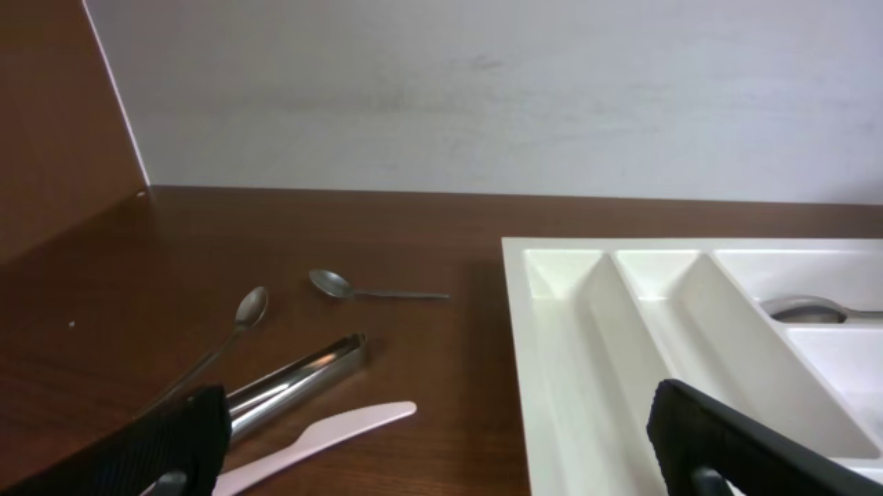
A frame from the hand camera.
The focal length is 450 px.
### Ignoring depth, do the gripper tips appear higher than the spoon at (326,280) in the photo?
Nope.

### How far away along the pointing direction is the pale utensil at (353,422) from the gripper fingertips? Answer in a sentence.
Depth-wise, along the approach, the pale utensil at (353,422) lies in front of the fingers by 144 millimeters.

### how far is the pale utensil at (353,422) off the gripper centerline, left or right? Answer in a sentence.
The side offset from the fingertips to the pale utensil at (353,422) works out to 58 millimeters to the left.

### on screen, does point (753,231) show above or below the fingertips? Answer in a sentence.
In the image, point (753,231) is above the fingertips.

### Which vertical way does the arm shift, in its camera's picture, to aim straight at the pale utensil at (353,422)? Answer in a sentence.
To point right at the pale utensil at (353,422), the image-frame shift for the gripper is down.

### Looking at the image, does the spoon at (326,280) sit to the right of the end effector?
nope

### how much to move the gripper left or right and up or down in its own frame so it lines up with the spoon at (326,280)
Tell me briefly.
It's 110 millimeters to the left and 140 millimeters down.

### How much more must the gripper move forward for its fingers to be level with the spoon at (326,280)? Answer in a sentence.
To be level with the spoon at (326,280), the gripper must still advance 295 millimeters.

